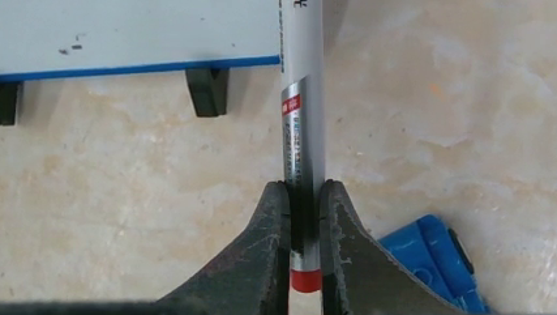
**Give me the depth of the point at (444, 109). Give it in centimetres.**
I'd say 29.8 cm.

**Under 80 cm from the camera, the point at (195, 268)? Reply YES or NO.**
YES.

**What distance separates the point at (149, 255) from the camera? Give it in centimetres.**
Somewhere near 34.9 cm.

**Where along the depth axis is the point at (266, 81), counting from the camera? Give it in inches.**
The depth is 13.0 in.

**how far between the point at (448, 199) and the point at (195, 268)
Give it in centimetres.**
It's about 15.1 cm.

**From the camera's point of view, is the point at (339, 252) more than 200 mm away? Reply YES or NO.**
NO.

